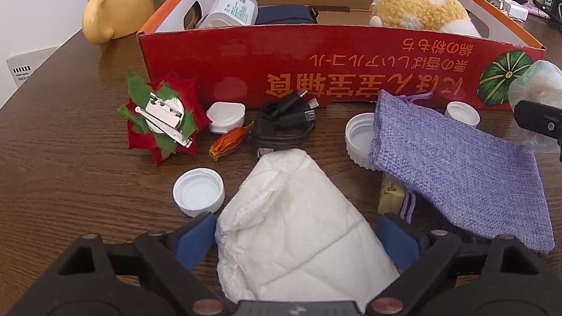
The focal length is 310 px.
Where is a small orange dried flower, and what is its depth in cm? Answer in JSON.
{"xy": [231, 142], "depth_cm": 19.1}
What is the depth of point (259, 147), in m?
0.189
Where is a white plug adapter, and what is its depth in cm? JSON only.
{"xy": [227, 116], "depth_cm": 20.7}
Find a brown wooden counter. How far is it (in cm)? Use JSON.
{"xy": [55, 180], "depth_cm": 17.6}
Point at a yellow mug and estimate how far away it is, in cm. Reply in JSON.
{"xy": [114, 4], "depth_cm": 31.4}
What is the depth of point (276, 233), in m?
0.139
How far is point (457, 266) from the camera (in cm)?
8.2
